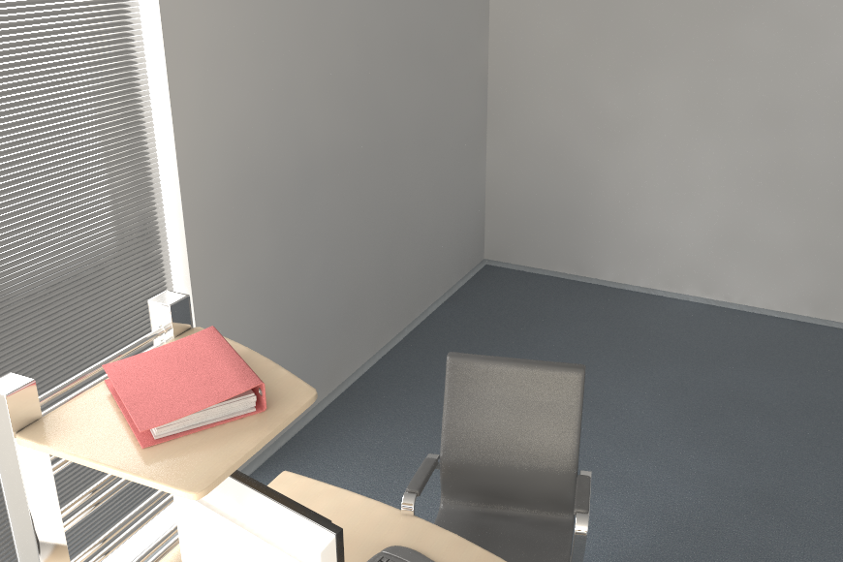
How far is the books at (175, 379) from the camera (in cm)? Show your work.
Edge pixels: (120, 409), (247, 363)
True span: about 30.0 cm
Apparent span = sqrt((247 - 120)^2 + (409 - 363)^2) = 135 px
Focal length: about 860 px
Distance = focal length * true span / apparent span = 860 * 30.0 / 135 = 191.1 cm
